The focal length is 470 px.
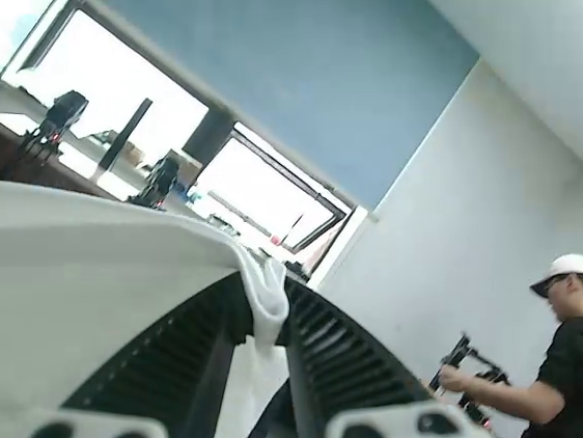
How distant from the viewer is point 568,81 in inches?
86.62

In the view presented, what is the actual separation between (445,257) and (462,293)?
0.223 metres

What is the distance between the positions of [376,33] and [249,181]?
88.5cm

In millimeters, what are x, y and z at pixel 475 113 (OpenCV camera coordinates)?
(931, -533, 2372)

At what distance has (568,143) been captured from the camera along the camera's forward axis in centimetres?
251.7

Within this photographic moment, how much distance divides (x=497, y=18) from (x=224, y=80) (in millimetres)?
1257

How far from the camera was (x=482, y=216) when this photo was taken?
2.493 m

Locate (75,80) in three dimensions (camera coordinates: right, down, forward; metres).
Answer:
(-0.928, -0.595, 2.007)

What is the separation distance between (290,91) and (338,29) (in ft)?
1.157

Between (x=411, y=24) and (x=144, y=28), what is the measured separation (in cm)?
118.9

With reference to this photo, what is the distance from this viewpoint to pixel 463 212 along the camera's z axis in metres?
2.466

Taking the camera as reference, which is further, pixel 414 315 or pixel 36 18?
pixel 414 315

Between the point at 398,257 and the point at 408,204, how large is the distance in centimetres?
27.9

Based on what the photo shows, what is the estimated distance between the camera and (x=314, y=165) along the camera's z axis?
2160 mm

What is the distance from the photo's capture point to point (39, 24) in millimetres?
1948

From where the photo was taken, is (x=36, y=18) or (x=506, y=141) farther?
(x=506, y=141)

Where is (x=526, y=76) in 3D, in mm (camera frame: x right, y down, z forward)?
(1145, -696, 2287)

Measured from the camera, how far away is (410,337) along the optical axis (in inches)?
97.93

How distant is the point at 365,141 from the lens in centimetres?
220.1

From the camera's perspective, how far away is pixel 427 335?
8.234 ft
